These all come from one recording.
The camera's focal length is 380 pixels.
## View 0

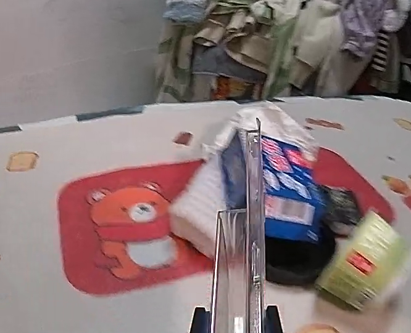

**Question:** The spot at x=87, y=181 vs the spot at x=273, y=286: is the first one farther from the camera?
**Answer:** Yes.

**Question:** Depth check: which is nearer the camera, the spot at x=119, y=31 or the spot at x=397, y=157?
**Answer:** The spot at x=397, y=157.

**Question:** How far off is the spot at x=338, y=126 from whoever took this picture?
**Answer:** ~61.0 centimeters.

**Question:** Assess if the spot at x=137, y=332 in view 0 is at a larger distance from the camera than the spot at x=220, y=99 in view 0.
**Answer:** No.

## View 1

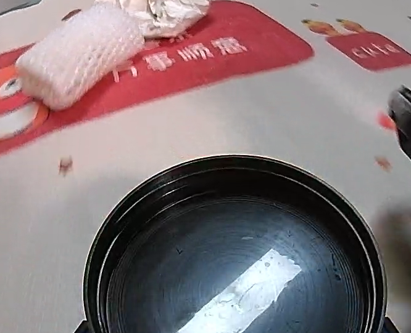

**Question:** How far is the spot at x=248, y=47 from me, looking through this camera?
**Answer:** ~37.1 centimeters.

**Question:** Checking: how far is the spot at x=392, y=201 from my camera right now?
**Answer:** ~23.5 centimeters.

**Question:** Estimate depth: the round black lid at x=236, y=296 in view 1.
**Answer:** ~11.7 centimeters.

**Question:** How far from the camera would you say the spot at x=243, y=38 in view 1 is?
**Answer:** ~38.3 centimeters.

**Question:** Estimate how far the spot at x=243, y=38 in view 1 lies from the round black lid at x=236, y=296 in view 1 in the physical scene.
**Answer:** ~32.1 centimeters.

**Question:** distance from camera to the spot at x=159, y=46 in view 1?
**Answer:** ~36.9 centimeters.

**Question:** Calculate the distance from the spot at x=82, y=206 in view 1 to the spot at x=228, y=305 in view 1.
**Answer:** ~14.1 centimeters.

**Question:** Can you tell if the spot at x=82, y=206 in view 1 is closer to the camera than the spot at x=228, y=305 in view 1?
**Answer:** No.

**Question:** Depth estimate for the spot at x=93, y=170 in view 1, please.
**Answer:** ~24.9 centimeters.

